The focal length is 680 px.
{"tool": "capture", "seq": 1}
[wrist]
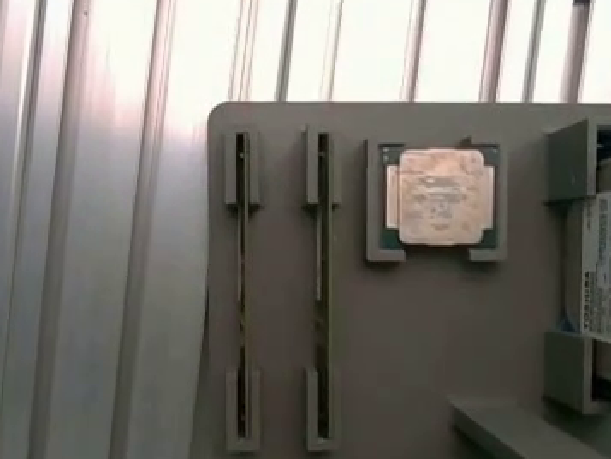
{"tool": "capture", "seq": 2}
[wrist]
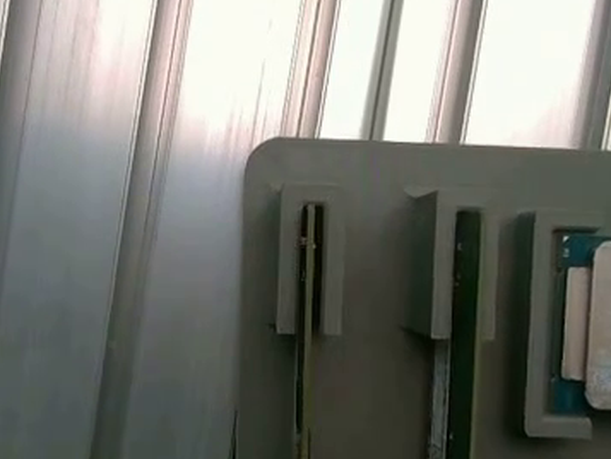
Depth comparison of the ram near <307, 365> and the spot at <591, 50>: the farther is the spot at <591, 50>.
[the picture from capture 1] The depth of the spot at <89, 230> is 32.1 cm.
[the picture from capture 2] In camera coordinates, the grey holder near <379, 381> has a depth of 17.9 cm.
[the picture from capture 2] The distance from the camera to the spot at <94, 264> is 18.3 cm.
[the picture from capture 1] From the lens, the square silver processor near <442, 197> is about 31.2 cm away.
